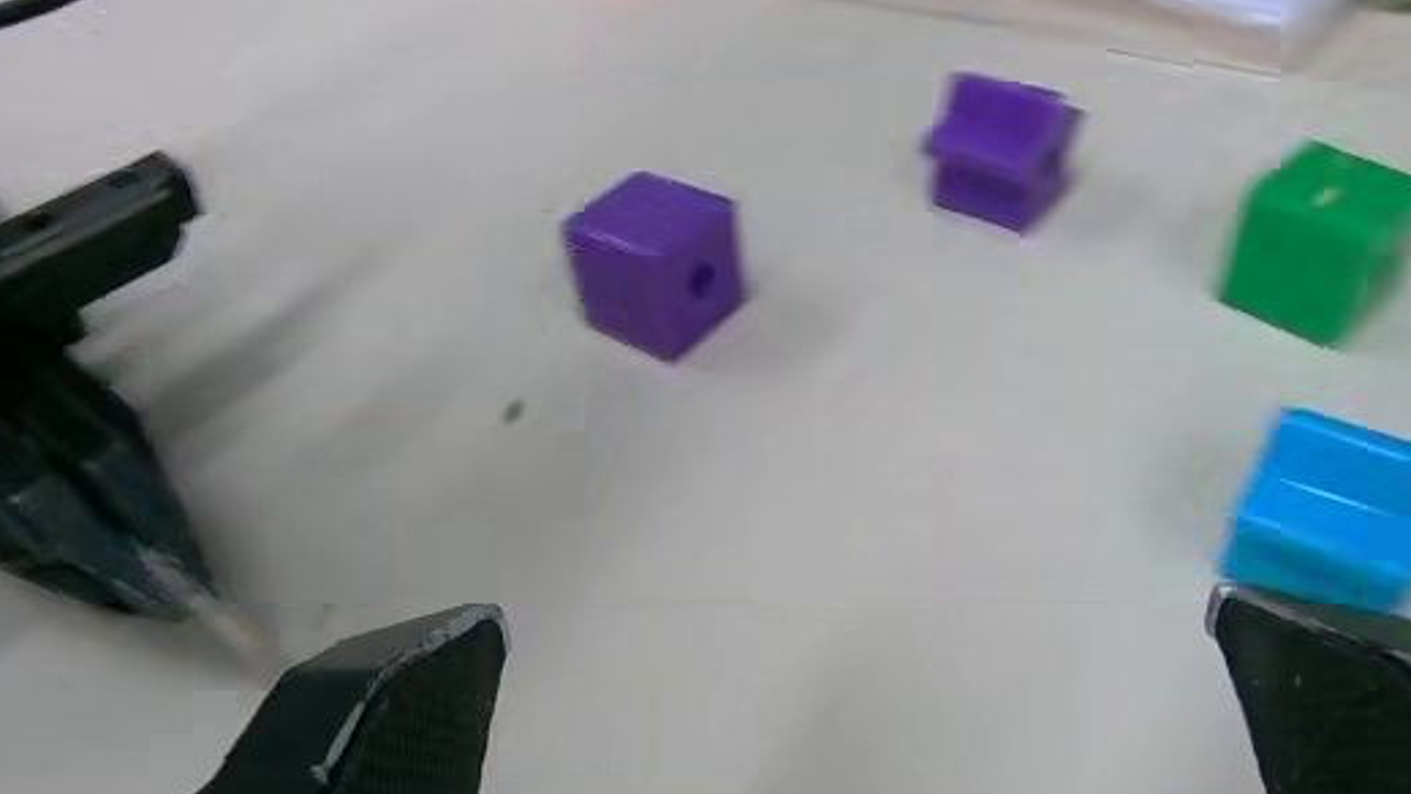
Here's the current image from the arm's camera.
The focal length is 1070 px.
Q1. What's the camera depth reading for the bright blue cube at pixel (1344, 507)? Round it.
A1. 17 cm

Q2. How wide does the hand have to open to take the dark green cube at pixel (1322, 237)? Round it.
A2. 3 cm

